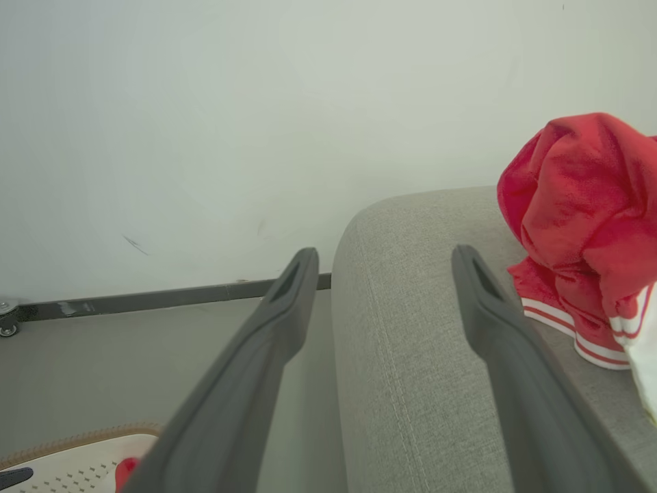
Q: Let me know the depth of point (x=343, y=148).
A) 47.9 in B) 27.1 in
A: B
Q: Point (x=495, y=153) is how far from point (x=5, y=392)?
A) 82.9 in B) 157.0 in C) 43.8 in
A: C
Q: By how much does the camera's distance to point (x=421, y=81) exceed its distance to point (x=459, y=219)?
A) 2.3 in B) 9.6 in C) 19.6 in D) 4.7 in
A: B
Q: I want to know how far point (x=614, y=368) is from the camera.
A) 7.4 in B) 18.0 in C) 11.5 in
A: A
